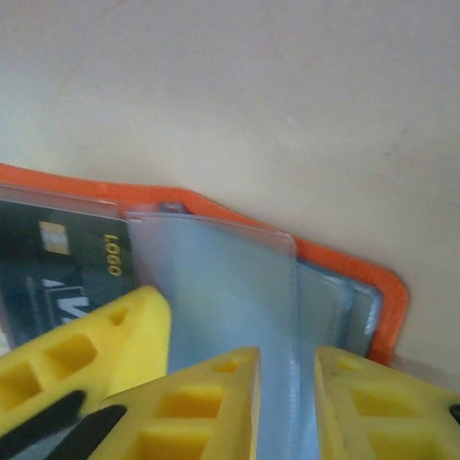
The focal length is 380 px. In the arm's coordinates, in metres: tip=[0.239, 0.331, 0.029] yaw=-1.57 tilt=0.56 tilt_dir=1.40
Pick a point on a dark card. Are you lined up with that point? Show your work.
Dark card: at (60, 263)
Where the gripper would land: (305, 344)
Error right in the image ≈ -0.076 m
Error up in the image ≈ 0.013 m
Image right, in the arm's axes = (cos(yaw), sin(yaw)) = (cos(-1.57), sin(-1.57)) = (0.001, -1.000)
Image up, in the arm's axes = (-sin(yaw), cos(yaw)) = (1.000, 0.001)
Move = error right × image right + error up × image up = -0.076 × (0.001, -1.000) + 0.013 × (1.000, 0.001) = (0.013, 0.076) m
Goal = tip + move = (0.239, 0.331) + (0.013, 0.076) = (0.252, 0.407) m
Length of the move = √(0.013² + 0.076²) = 0.077 m
Lined up (within 0.02 m)? 0.077 ≥ 0.02, so no
